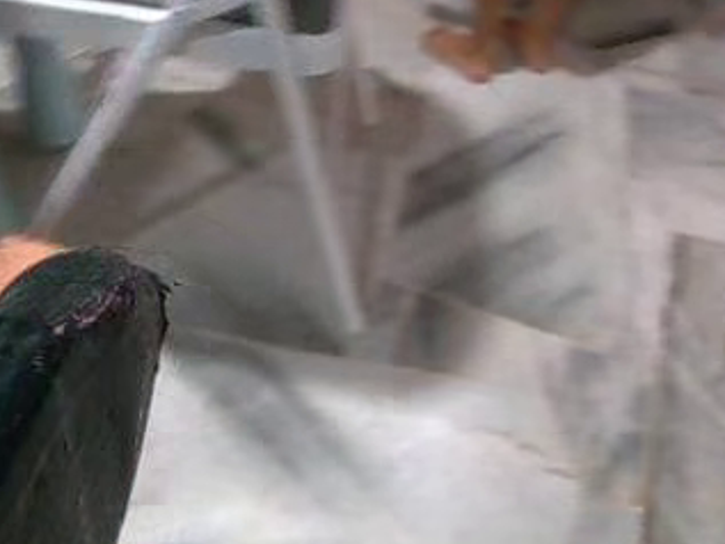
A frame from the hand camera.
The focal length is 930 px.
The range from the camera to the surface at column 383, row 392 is 41.4 inches.
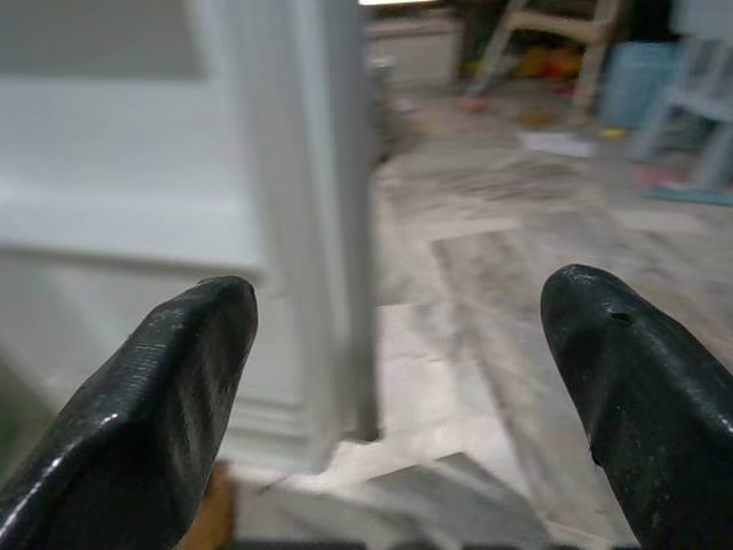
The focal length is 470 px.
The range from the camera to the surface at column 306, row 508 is 32.9 inches.
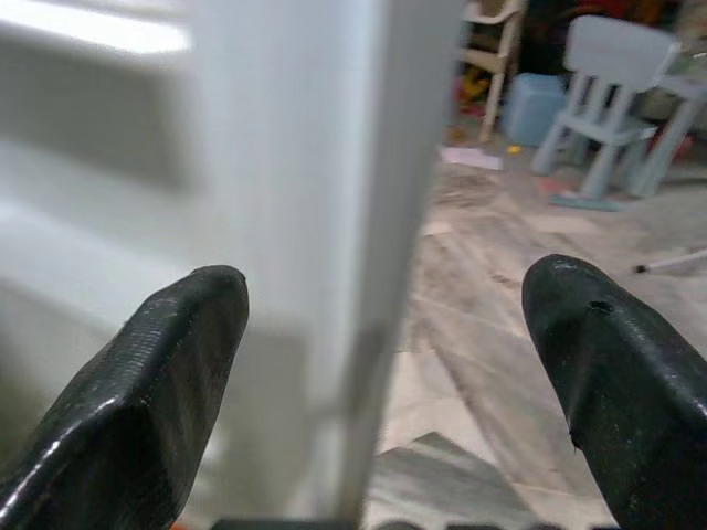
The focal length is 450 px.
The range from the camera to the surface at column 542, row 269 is 3.8 inches.
